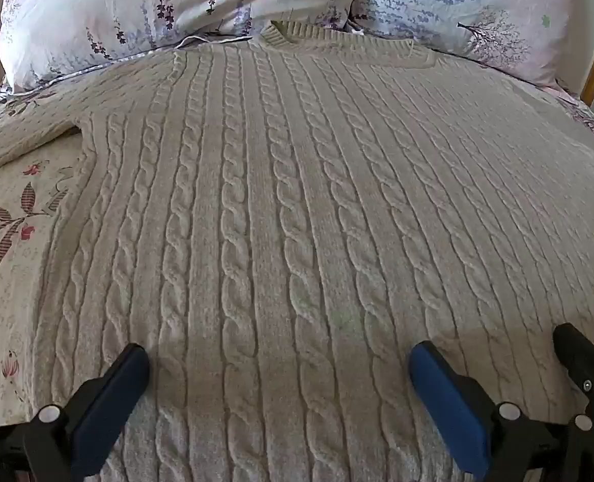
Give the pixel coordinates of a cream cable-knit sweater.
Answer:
[273,214]

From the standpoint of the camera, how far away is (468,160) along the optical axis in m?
0.188

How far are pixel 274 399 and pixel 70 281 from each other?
10.8cm

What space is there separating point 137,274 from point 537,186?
0.263 metres

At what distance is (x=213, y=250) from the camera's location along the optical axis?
13.4cm

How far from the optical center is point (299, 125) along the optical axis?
0.652 ft

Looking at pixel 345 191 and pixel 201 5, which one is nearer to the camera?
pixel 345 191

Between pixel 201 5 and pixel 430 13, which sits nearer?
pixel 201 5

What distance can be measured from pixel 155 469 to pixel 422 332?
0.113 meters

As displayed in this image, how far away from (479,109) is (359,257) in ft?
0.788

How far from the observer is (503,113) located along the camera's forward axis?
0.256m

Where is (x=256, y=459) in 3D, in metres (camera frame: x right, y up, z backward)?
(-0.013, -0.072, -0.085)

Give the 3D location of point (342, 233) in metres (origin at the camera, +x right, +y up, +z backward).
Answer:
(0.021, 0.003, -0.142)

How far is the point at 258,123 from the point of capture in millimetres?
198

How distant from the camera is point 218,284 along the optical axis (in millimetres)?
124

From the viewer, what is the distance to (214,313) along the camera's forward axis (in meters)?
0.116

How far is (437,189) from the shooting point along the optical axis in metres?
0.166

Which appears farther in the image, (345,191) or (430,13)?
(430,13)
